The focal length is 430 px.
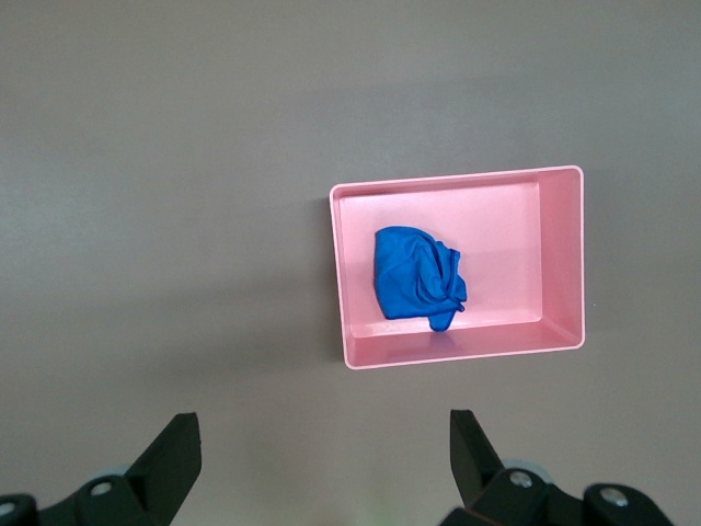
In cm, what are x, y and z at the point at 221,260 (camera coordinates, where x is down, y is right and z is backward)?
(-0.7, -19.3, -62.4)

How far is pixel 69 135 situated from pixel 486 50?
600 millimetres

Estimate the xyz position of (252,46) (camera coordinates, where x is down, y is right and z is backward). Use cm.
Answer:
(-30.2, -13.9, -58.2)

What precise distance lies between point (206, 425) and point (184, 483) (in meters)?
0.58

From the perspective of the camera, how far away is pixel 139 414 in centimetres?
65.5

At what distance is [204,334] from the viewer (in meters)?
0.64

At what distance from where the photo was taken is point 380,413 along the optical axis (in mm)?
664

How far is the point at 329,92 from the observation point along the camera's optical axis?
59.3 cm

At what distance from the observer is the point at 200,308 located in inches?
24.92

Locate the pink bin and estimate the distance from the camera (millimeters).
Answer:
(559, 263), 596 millimeters

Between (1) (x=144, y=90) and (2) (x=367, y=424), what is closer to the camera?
(1) (x=144, y=90)

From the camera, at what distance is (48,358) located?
0.64 m

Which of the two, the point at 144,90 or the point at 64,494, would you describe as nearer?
the point at 144,90

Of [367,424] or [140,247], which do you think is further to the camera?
[367,424]

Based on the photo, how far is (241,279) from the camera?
628mm

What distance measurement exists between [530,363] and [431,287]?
0.21 metres

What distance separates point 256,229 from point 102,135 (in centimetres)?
25.3

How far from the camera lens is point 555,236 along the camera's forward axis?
593 millimetres
